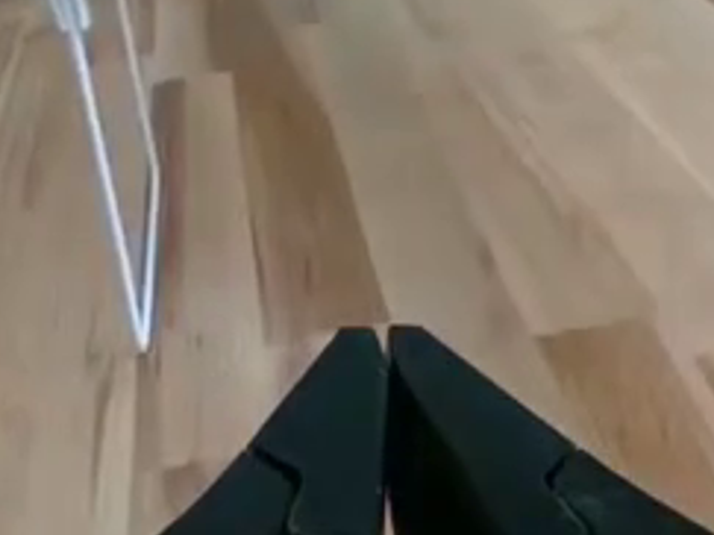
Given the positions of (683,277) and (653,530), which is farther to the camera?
(683,277)

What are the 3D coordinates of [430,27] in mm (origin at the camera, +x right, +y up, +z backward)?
(41, 138, -539)

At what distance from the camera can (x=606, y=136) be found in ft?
1.38

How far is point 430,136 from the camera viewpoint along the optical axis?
0.43m

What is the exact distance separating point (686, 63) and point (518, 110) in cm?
9.3

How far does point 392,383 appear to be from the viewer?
9.0cm

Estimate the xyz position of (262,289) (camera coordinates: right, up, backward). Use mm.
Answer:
(-36, -8, -354)

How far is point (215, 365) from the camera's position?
1.053ft

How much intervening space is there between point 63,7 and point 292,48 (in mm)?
282

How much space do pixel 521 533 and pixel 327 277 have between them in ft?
0.97

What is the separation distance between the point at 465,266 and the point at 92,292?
5.60 inches

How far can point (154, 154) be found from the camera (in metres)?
0.43

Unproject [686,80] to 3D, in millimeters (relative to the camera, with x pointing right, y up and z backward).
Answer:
(156, 90, -457)

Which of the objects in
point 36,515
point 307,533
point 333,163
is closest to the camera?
point 307,533

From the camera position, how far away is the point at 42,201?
1.373 ft

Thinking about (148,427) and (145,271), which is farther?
(145,271)

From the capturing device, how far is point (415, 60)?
504mm

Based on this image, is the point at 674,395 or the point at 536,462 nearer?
the point at 536,462

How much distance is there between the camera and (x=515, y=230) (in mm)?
371

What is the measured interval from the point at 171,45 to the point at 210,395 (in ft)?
0.99

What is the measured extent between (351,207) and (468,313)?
8.5 cm

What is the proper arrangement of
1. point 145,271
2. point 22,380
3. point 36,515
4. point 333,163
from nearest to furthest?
point 36,515 → point 22,380 → point 145,271 → point 333,163

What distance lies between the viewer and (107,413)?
0.31 m
